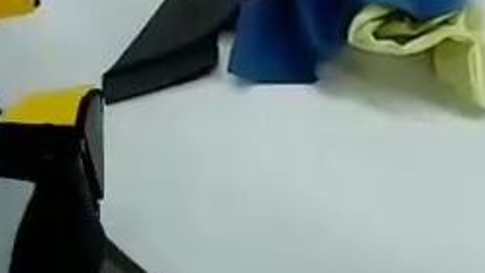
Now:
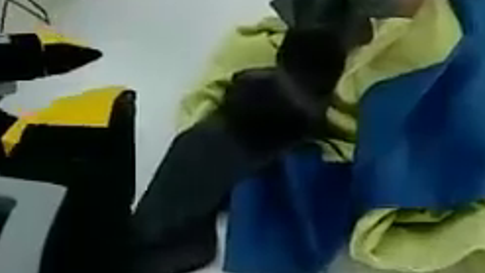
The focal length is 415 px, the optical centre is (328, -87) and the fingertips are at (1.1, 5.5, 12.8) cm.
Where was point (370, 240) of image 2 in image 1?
[364, 31]
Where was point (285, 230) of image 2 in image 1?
[284, 40]
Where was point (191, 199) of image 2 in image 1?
[195, 21]
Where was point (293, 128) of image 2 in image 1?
out of view
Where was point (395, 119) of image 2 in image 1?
out of view
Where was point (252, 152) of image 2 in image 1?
out of view
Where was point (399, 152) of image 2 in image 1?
out of view
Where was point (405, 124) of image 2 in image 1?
out of view
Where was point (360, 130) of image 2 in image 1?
out of view
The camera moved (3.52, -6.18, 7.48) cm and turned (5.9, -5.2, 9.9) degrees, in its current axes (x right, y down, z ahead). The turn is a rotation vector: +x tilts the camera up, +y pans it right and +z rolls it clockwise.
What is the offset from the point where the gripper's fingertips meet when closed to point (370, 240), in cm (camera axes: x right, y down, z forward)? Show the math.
Same point in image 1: (364, 31)
Lens distortion: too large to triangulate
Depth by eye ≈ 14.0 cm
Right of the camera ≈ 1.8 cm
Down from the camera ≈ 14.4 cm
From the fingertips = (right, down, depth) - fingertips = (1.8, 14.4, 14.0) - (1.1, 5.5, 12.8) = (0.7, 8.9, 1.2) cm
Between the fingers? no
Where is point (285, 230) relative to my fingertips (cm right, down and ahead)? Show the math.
Same point in image 1: (284, 40)
Lens distortion: too large to triangulate
Depth by eye ≈ 17.9 cm
Right of the camera ≈ -2.4 cm
Down from the camera ≈ 17.6 cm
From the fingertips = (right, down, depth) - fingertips = (-2.4, 17.6, 17.9) - (1.1, 5.5, 12.8) = (-3.5, 12.1, 5.1) cm
Between the fingers? no
